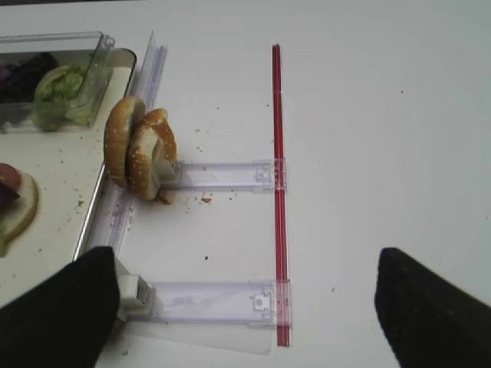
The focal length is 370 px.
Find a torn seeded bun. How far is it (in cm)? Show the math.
Pixel: (125, 118)
Opposite edges: (111, 178), (130, 97)
Size in pixels = √((130 − 111)² + (178 − 97)²) = 83 px
Physical size ≈ 7.9 cm
Depth = focal length × physical size / size in pixels = 370 × 7.9 / 83 = 35.2 cm
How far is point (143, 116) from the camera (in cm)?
37.5
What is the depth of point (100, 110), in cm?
47.8
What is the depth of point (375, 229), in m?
0.36
